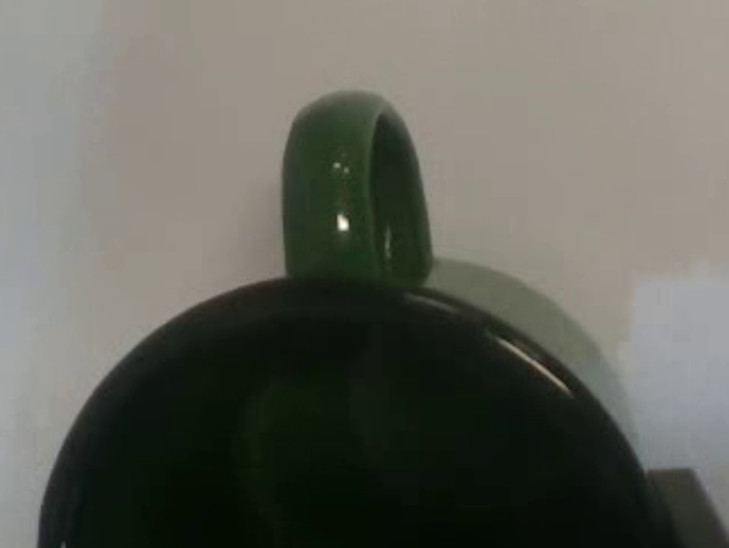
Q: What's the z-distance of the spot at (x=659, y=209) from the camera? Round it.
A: Approx. 25 centimeters.
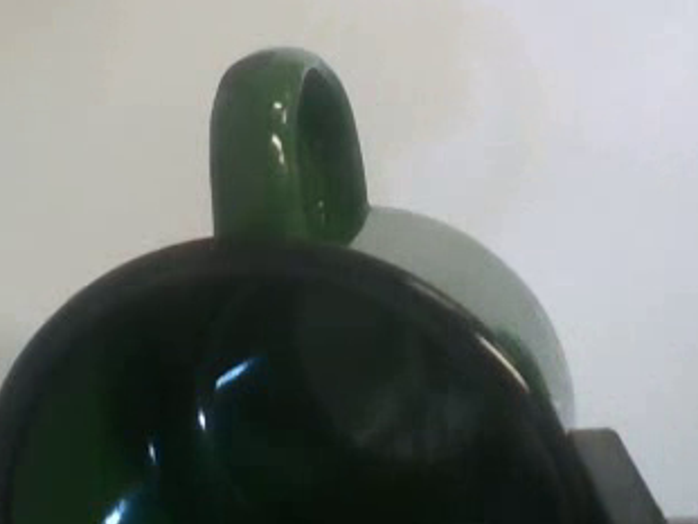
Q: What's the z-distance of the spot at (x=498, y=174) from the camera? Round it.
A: Approx. 39 centimeters.
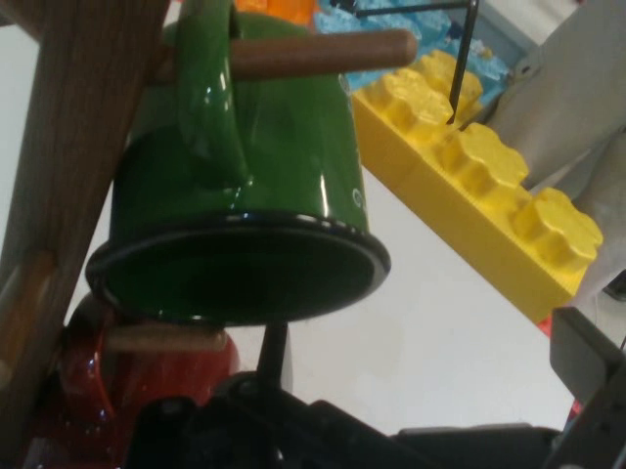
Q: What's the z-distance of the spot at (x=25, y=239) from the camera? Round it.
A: Approx. 17 centimeters.
